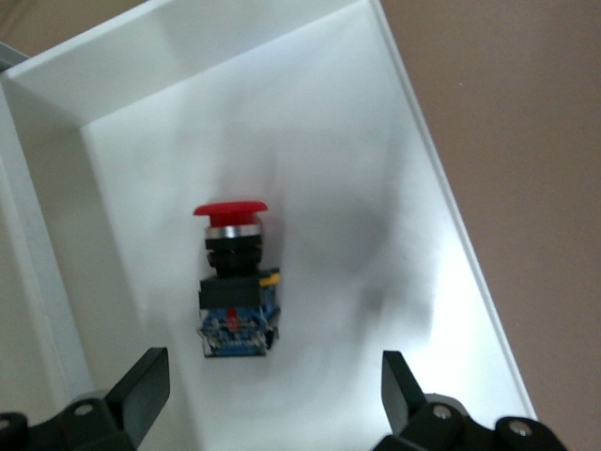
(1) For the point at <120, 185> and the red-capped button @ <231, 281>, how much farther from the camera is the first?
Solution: 5.0 cm
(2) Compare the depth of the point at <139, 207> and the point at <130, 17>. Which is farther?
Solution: the point at <139, 207>
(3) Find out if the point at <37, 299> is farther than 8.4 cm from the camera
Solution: yes
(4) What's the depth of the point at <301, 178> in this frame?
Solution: 20.6 cm
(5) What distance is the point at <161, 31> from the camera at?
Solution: 18.1 cm
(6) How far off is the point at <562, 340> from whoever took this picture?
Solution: 19.3 cm
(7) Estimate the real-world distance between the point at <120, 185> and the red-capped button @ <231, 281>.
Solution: 10.8 cm
